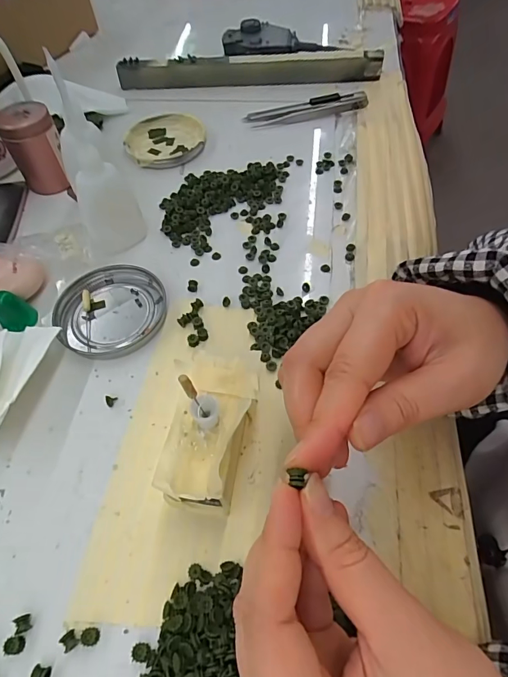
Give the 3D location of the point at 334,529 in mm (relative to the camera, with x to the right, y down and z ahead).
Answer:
(28, 67, 149)

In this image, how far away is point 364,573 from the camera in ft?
0.46

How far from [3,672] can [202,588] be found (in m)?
0.10

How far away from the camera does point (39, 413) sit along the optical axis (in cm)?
26.8

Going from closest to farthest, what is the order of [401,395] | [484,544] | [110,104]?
[401,395], [484,544], [110,104]

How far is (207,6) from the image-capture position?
715mm

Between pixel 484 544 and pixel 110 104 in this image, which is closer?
pixel 484 544

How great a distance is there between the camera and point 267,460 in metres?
0.25

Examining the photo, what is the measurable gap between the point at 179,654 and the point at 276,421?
4.84 inches

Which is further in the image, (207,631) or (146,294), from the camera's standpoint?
(146,294)

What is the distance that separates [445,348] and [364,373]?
0.04 meters

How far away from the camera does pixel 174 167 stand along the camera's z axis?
1.333 feet

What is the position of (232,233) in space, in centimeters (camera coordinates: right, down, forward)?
(-1.8, -8.7, 35.2)

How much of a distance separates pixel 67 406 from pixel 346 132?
36.5cm

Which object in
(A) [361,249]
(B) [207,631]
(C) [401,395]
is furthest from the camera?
(A) [361,249]

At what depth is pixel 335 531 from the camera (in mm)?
148

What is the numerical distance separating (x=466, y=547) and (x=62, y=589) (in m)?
0.21

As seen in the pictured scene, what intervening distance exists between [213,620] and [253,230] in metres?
0.27

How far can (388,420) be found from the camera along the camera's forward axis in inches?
6.57

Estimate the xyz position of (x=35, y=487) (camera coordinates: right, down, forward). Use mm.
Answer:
(-126, 86, 244)

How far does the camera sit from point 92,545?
226 mm

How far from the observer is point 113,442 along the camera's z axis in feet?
0.84

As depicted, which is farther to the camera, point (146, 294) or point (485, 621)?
point (146, 294)
